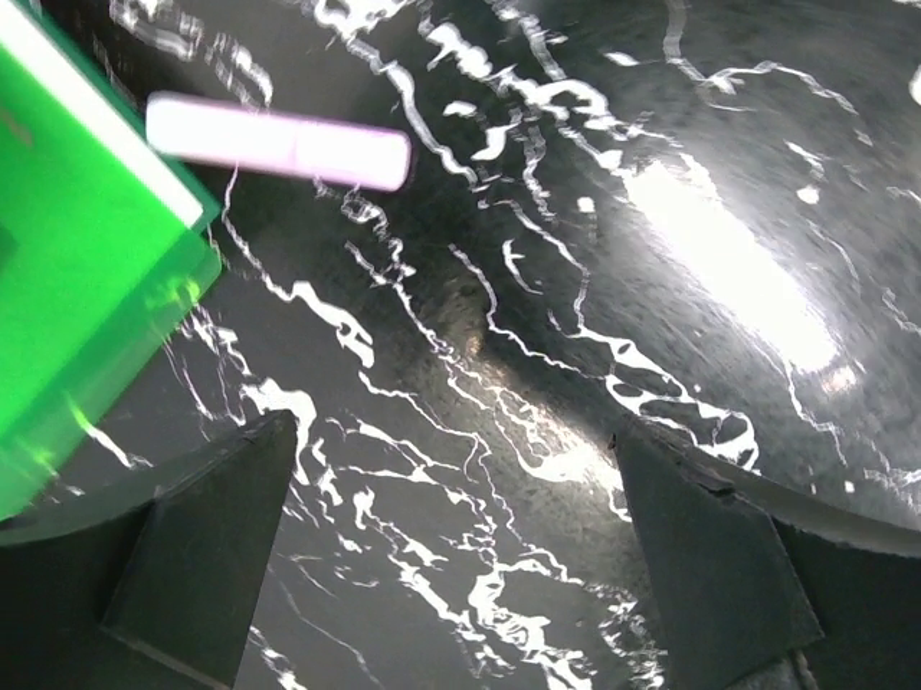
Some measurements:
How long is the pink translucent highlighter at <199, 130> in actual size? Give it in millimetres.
I'd guess 118 millimetres.
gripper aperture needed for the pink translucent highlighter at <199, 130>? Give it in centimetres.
Looks like 2.6 centimetres.
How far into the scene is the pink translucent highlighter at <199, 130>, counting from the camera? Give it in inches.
Roughly 9.6 inches from the viewpoint.
